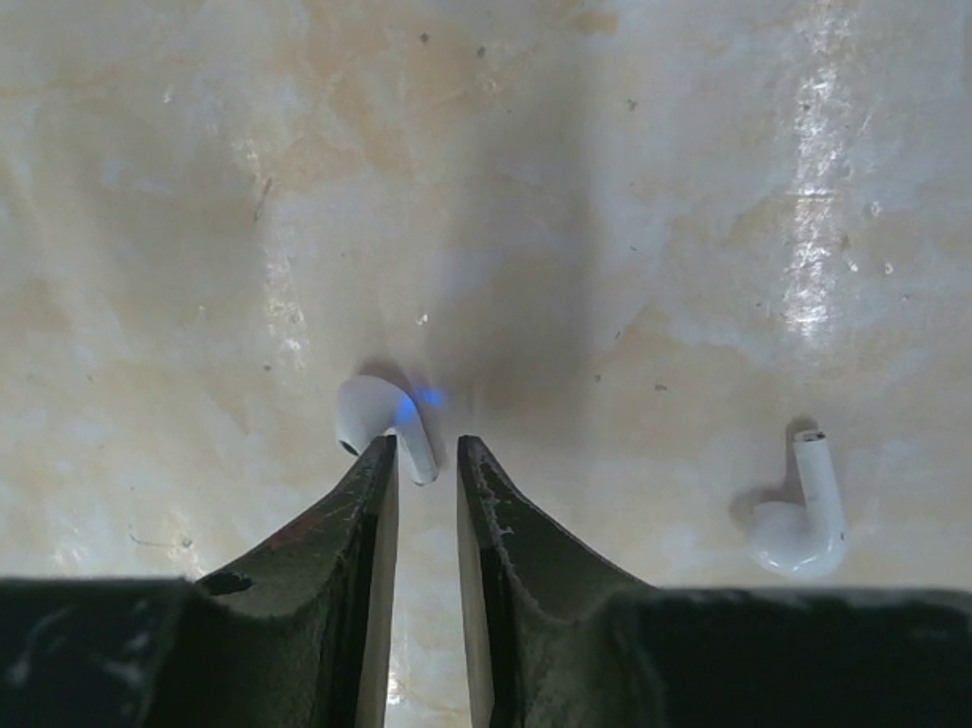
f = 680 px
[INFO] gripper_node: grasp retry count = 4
Operator: How far must the end effector move forward until its tips are level with the tiny glossy white earbud at x=382, y=418?
Robot: about 0.011 m
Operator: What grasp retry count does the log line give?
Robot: 4
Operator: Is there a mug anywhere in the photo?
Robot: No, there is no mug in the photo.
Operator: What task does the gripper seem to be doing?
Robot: Picking up a white earbud
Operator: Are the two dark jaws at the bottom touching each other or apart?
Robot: The jaws are apart, with a gap between them.
Operator: Sideways distance, fingertips to the tiny glossy white earbud at x=382, y=418?
Robot: 0.011 m left
